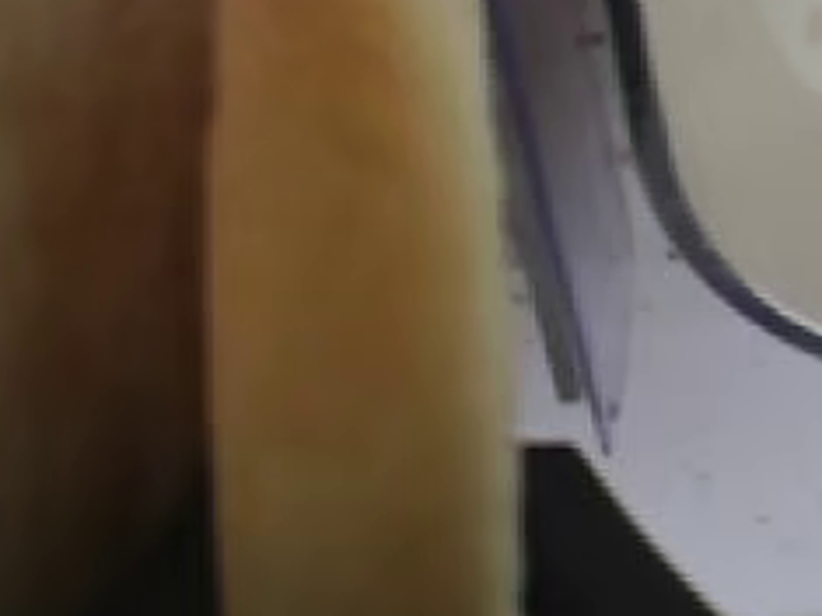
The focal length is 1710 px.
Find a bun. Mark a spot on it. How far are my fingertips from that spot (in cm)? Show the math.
Where the fingertips would meet: at (403, 570), depth ≈ 12.1 cm
Bun: at (358, 274), depth ≈ 7.9 cm
Ahead = object depth - fingertip depth = 7.9 - 12.1 = -4.2 cm
Right of the fingertips ≈ -0.2 cm
Down from the fingertips ≈ -2.3 cm
Straight-line distance = √(ahead² + right² + down²) = √((-4.2)² + (-0.2)² + (-2.3)²) = 4.8 cm
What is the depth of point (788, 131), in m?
0.16
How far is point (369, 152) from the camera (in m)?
0.08
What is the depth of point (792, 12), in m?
0.16
